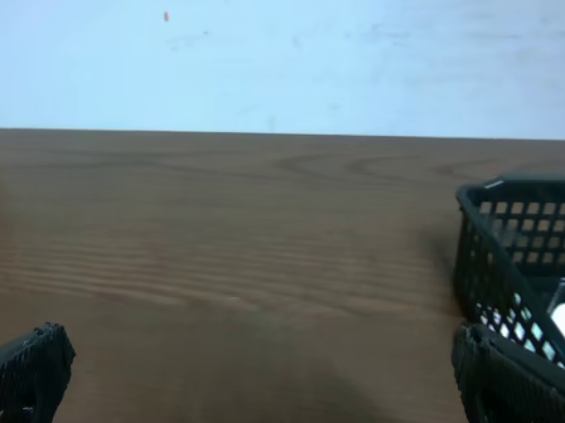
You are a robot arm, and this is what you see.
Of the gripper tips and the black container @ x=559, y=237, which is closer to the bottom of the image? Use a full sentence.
The gripper tips are nearer the bottom of the image than the black container @ x=559, y=237.
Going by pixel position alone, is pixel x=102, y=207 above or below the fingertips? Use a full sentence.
In the image, pixel x=102, y=207 is above the fingertips.
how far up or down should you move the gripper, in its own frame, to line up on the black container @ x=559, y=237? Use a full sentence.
The up/down offset of the black container @ x=559, y=237 from the tool axis, in the gripper frame, is 9.6 cm down.
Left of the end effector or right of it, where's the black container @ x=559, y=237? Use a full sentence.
The black container @ x=559, y=237 lies to the gripper's right.
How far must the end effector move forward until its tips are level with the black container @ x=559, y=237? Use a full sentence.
The approach-axis offset between the TCP and the black container @ x=559, y=237 is 20.8 cm.
